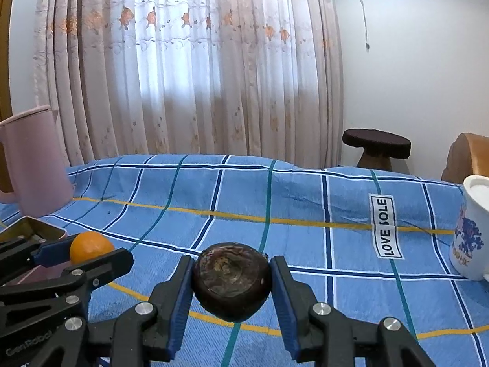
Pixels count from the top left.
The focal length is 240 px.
Suppose a radar at the camera lens pinged once. Would the echo off the dark brown wrinkled fruit seen at (231, 285) arrive before the echo off the pink jug seen at (27, 161)?
yes
After rotating the image a quarter turn to the right, would the dark brown wrinkled fruit seen at (231, 285) sit below or above the pink jug seen at (27, 161)?
below
For someone opposite the camera, to bring the dark brown wrinkled fruit seen at (231, 285) closer to the orange seen at (91, 246), should I say move it to your left or right?
right
If the true camera distance of the pink jug seen at (27, 161) were mistakenly recorded as the distance of the dark brown wrinkled fruit seen at (231, 285), would the recorded value for the dark brown wrinkled fruit seen at (231, 285) be too high or too low?
too high
